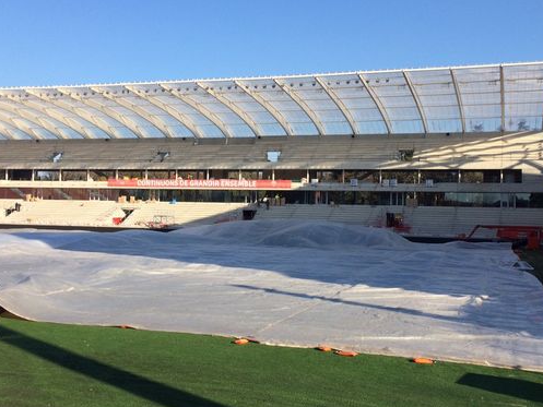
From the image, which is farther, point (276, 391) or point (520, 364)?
point (520, 364)

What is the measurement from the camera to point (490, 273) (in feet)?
63.8

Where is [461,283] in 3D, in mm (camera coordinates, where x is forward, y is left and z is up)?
(16699, -5371, -2253)

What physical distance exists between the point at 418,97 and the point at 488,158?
11.3 metres

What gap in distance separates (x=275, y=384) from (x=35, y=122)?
204ft

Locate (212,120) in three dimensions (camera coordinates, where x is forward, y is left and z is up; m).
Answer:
(57.33, 5.67, 7.99)

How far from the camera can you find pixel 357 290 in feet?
47.5

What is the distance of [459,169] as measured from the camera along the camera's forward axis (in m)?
53.4

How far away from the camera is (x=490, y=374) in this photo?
751 centimetres

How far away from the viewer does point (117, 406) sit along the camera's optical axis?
578 cm

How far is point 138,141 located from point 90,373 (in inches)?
2393

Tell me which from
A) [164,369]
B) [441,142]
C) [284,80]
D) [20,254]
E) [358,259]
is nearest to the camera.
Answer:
[164,369]

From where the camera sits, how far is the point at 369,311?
11750 millimetres

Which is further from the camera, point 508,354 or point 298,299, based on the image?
point 298,299

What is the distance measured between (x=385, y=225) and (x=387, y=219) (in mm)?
1377

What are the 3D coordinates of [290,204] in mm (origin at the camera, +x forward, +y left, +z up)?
(56538, -1771, -103)

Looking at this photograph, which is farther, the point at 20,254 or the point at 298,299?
the point at 20,254

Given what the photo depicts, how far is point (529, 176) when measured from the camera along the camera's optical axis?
2005 inches

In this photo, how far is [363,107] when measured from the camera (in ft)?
164

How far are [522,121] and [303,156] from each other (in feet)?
66.1

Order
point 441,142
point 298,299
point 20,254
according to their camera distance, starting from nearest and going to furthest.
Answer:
point 298,299 < point 20,254 < point 441,142

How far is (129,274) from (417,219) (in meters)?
37.6

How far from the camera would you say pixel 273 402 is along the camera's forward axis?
6.06 meters
